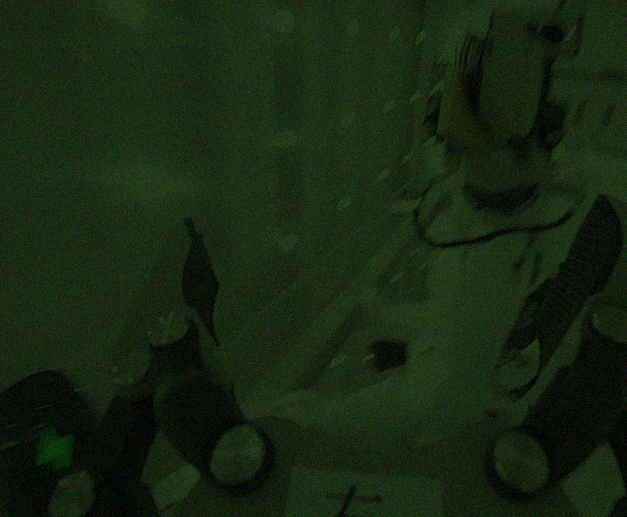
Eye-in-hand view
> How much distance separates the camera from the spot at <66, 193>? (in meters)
4.84 metres
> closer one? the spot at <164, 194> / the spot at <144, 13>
the spot at <144, 13>
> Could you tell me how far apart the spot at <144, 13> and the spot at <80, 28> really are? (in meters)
0.79 metres
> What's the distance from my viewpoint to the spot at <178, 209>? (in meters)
5.77 metres
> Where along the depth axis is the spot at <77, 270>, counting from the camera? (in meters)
5.20 metres
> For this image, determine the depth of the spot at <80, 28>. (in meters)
4.23 metres
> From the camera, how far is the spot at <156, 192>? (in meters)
5.49 metres
